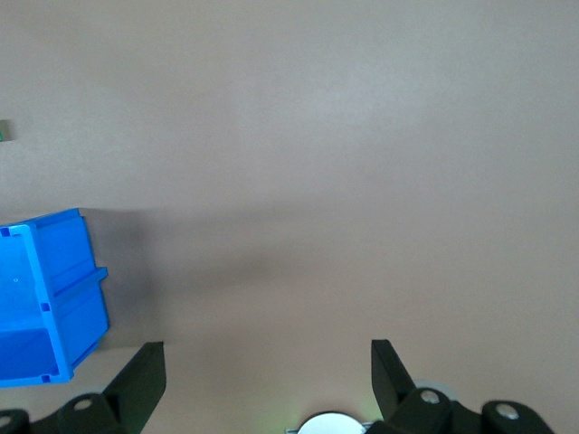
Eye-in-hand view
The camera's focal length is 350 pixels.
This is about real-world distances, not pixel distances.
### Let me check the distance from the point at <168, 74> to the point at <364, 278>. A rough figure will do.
49cm.

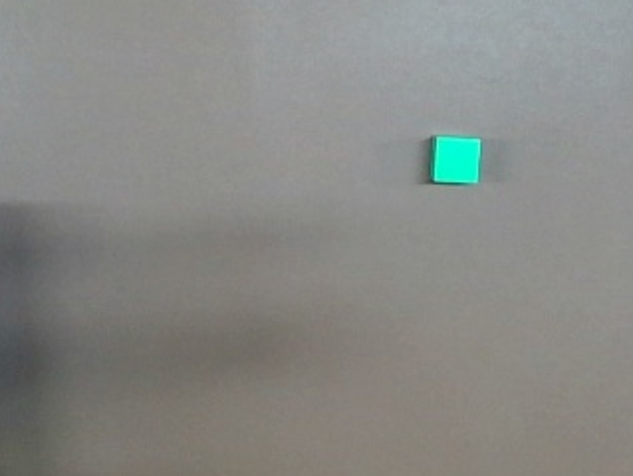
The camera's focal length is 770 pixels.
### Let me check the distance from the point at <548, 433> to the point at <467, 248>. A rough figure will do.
18cm.

